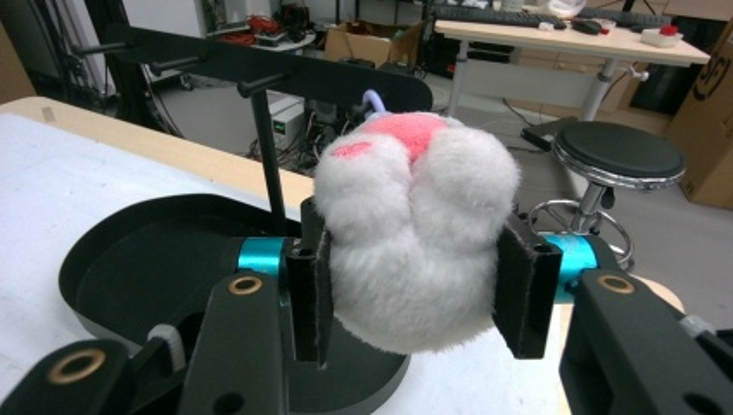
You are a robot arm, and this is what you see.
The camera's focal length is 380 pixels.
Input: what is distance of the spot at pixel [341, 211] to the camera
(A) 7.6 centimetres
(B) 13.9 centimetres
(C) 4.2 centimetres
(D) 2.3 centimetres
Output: A
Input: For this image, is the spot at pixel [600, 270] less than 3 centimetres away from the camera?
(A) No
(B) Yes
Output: A
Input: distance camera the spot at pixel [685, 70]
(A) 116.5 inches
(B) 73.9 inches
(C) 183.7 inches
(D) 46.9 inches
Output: B
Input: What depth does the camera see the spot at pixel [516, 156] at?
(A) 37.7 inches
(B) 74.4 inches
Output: B
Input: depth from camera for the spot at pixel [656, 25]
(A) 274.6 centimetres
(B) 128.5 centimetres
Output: B
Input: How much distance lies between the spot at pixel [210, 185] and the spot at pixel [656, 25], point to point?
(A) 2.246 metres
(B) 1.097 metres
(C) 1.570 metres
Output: C
